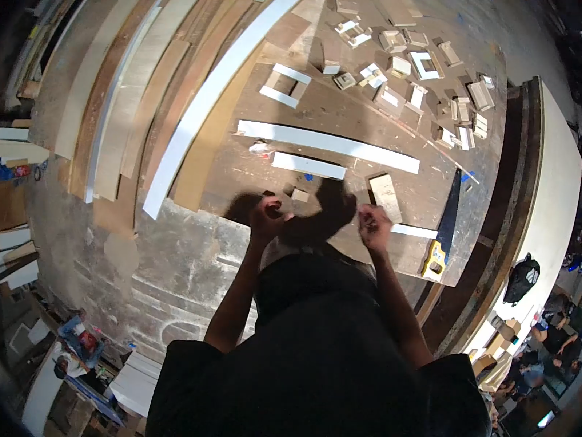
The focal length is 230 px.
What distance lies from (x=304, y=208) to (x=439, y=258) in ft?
1.64

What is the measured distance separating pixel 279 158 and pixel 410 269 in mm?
555

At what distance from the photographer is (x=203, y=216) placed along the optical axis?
4.403 ft

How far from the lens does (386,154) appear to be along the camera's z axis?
0.60m

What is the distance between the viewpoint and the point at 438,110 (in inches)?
22.37

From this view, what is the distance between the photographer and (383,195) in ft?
2.01

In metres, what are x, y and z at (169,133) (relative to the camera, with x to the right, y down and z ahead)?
(-0.350, -0.243, 0.545)

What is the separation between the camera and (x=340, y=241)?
2.136ft

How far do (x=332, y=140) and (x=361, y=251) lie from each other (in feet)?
1.13

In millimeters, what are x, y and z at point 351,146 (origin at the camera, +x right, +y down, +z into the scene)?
(170, -205, 601)

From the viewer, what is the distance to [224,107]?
564 millimetres

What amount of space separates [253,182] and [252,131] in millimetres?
143

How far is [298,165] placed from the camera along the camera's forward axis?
609 mm

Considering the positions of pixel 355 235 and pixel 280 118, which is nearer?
pixel 280 118

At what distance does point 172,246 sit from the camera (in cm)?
138.5

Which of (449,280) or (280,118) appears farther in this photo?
(449,280)

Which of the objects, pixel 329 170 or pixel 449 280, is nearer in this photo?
pixel 329 170

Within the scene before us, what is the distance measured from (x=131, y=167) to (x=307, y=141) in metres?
0.53

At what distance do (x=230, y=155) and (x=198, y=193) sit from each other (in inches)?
5.79

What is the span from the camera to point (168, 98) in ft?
1.79

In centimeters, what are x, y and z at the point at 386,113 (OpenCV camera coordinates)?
(28.0, -31.0, 56.7)
